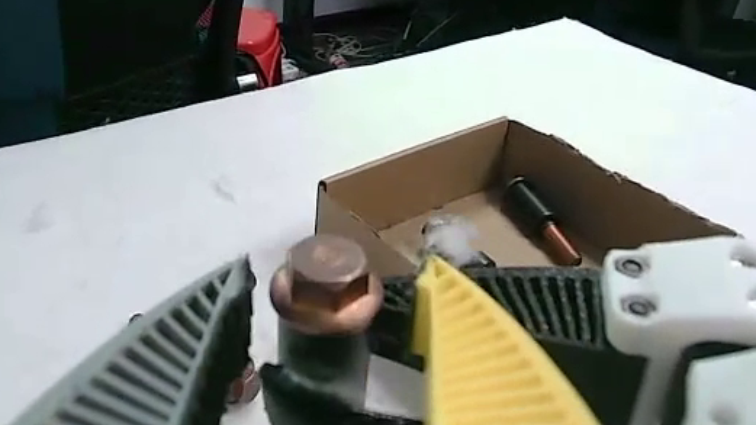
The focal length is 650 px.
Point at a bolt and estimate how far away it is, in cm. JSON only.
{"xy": [328, 266], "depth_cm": 12.5}
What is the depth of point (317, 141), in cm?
50.5
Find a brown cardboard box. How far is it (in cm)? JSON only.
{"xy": [376, 203], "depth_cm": 38.7}
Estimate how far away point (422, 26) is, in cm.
259.5
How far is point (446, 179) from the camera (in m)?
0.418
